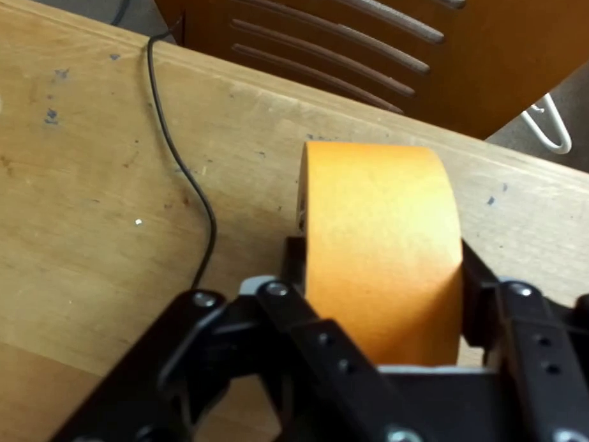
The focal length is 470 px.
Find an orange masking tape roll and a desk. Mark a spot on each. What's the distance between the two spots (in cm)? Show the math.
Orange masking tape roll: at (382, 231), depth ≈ 14.8 cm
Desk: at (64, 269), depth ≈ 25.8 cm
Offset across the image ≈ 15.4 cm
Depth offset = 25.8 − 14.8 = 11.0 cm
Straight-line distance = √(offset across the image² + depth offset²) = √(15.4² + 11.0²) = 18.9 cm
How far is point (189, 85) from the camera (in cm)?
27.1
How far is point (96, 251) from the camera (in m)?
0.26
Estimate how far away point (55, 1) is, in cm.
106.3
